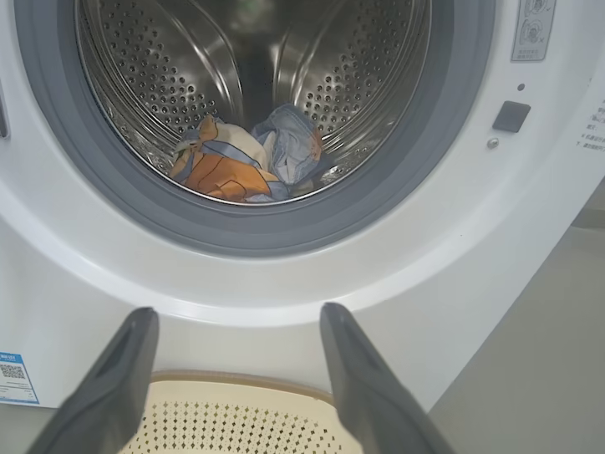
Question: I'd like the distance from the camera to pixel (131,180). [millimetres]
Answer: 328 millimetres

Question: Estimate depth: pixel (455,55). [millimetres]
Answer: 293 millimetres

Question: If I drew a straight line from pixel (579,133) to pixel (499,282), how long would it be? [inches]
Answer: 5.8 inches

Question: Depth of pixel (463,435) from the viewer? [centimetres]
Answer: 59.1 centimetres

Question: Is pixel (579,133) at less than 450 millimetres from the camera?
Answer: Yep

